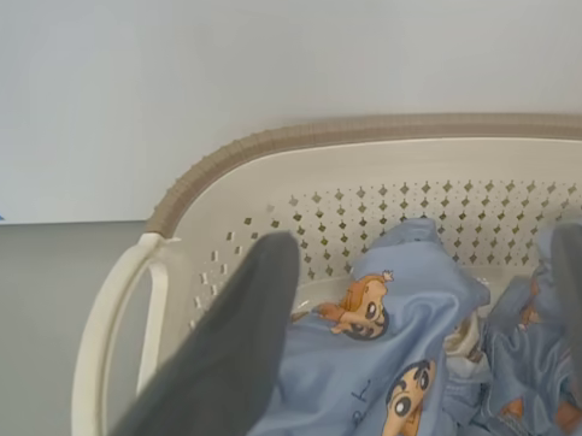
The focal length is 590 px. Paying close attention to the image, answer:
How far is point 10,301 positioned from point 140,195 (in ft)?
0.397

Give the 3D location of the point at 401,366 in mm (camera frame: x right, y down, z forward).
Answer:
(54, 73, 289)

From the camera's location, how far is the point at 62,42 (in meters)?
0.275

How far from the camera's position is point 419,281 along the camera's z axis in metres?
0.313

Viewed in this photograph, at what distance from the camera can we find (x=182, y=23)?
0.259 metres

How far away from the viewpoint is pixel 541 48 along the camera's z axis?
0.824 ft

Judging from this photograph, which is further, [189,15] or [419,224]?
[419,224]

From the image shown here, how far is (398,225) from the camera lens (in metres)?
0.358

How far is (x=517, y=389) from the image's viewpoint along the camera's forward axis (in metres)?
0.327

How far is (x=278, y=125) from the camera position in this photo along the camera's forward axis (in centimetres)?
31.8

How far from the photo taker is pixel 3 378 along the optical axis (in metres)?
0.421

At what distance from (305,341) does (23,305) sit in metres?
0.217

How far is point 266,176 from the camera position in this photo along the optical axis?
319mm

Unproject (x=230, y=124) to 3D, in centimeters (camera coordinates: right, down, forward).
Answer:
(-3.0, -4.8, 32.2)

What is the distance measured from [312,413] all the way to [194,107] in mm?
159

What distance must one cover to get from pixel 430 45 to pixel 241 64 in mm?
86

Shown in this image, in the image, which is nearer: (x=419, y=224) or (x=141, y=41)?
(x=141, y=41)

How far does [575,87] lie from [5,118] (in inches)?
11.19

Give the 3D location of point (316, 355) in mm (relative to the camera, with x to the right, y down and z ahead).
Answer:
(14, 69, 304)

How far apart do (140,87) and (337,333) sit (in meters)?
0.154
